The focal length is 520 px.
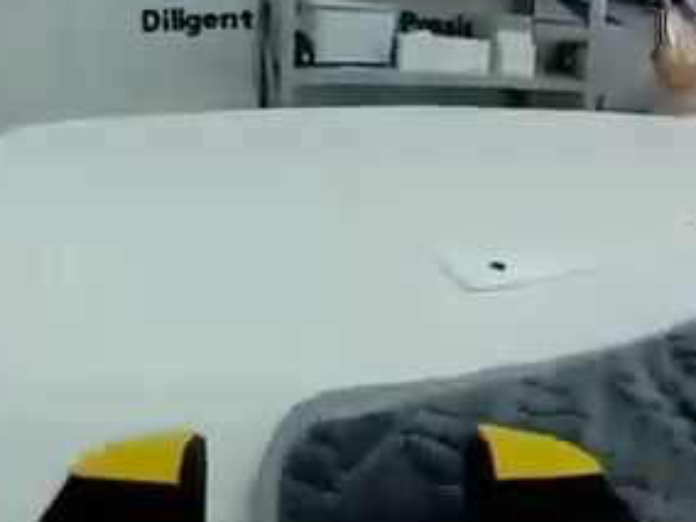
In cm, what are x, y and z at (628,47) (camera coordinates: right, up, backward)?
(150.3, 108.4, -228.6)

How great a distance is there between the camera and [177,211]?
381 millimetres

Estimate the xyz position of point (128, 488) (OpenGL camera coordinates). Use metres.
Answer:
(-0.041, -0.044, -0.085)

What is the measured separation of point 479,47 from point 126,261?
2.344 m

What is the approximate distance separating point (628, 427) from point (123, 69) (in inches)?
96.36

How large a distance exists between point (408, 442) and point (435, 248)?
0.189m

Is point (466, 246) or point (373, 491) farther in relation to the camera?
point (466, 246)

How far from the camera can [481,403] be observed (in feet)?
0.607

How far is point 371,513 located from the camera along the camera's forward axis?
0.136 meters

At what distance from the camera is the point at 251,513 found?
0.148 metres

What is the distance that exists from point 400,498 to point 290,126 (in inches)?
24.13

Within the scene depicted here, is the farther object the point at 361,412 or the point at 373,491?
the point at 361,412

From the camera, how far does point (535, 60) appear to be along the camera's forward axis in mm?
2463

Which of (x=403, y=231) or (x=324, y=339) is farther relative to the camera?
(x=403, y=231)

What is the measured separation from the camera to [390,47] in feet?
6.980

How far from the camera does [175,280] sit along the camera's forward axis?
284mm

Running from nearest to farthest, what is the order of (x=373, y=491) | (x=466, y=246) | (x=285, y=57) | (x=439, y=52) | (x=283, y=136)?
(x=373, y=491)
(x=466, y=246)
(x=283, y=136)
(x=285, y=57)
(x=439, y=52)

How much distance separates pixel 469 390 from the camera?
0.634 ft

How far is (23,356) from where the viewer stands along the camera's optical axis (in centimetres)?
20.4

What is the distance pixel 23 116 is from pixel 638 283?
2.492 meters

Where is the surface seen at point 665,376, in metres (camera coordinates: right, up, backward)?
(0.136, -0.053, -0.190)

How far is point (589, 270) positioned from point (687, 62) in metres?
1.340

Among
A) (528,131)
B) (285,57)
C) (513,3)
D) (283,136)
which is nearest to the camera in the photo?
(283,136)
